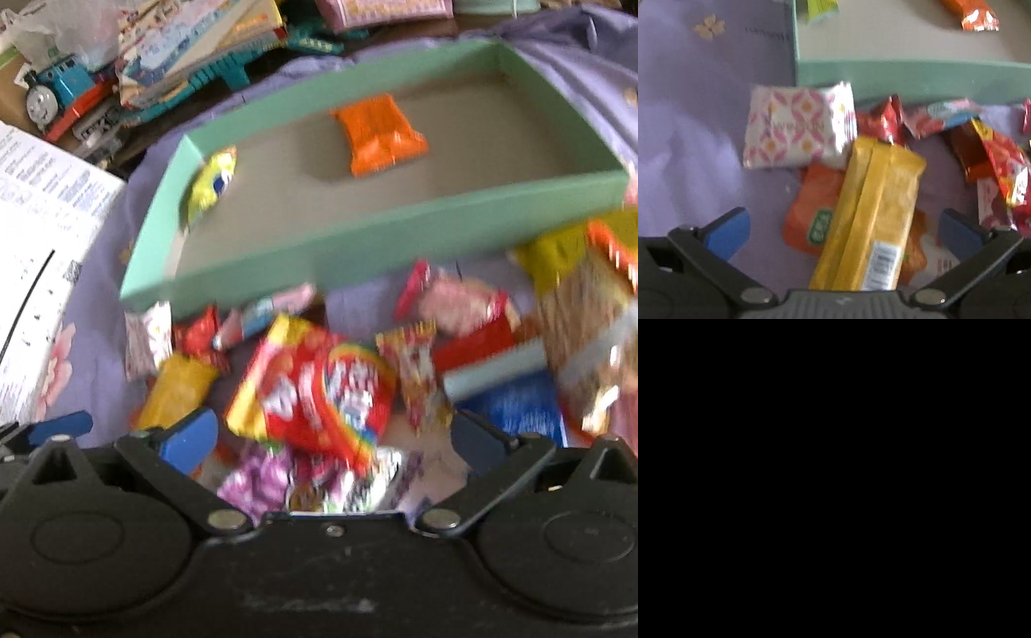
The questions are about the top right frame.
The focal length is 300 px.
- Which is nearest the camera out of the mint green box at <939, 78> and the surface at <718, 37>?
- Closer: the mint green box at <939, 78>
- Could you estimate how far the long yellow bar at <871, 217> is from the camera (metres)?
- Looks like 0.170 m.
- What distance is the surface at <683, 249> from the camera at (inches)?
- Maybe 3.1 in.
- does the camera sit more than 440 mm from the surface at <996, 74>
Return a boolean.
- False
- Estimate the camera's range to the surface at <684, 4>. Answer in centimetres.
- The camera is 30.0 cm from the surface at <684, 4>.
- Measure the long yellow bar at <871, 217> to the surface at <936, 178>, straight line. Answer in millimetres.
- Around 74 mm, point to point.
